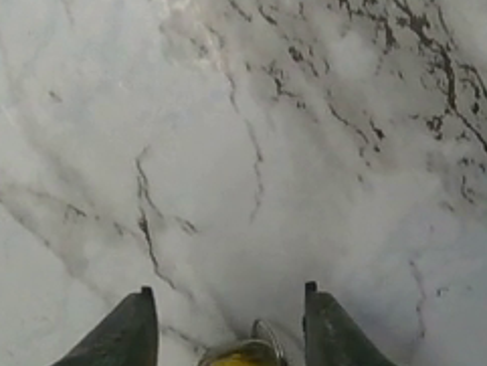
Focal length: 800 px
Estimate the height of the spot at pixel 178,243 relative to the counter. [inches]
0.0
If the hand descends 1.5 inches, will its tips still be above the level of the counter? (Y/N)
N.
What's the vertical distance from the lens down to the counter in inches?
6.0
